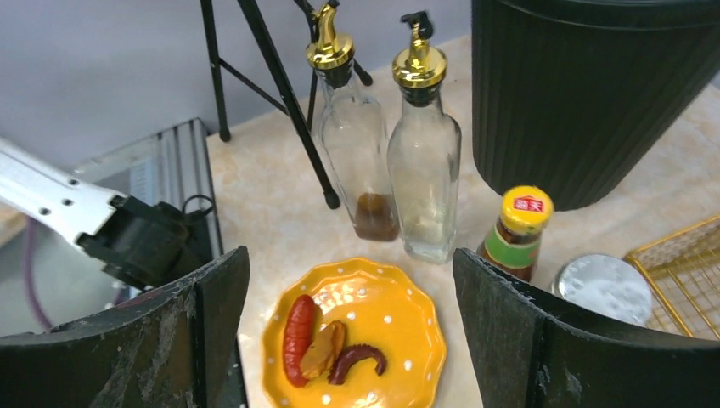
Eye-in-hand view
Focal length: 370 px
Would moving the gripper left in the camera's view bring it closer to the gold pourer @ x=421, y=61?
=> no
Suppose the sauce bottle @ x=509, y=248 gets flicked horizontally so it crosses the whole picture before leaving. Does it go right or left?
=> left
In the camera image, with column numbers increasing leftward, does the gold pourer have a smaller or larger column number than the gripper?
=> smaller
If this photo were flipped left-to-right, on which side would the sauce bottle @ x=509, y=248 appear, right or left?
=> left
